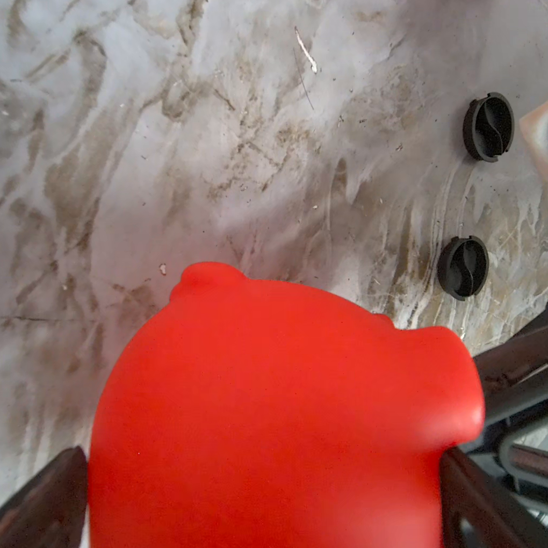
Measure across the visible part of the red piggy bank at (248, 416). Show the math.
Physical size ≈ 9.0 cm
Edges: (95, 416), (483, 416)
Size in the image = 483 - 95 = 388 px
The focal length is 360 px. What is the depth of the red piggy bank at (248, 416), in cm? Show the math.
Depth = focal length · physical size / size in the image = 360 · 9.0 / 388 = 8.4 cm
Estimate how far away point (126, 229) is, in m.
0.142
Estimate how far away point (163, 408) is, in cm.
8.1
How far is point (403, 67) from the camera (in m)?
0.186
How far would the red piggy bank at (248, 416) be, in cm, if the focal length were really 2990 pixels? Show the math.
Depth = focal length · physical size / size in the image = 2990 · 9.0 / 388 = 69.4 cm
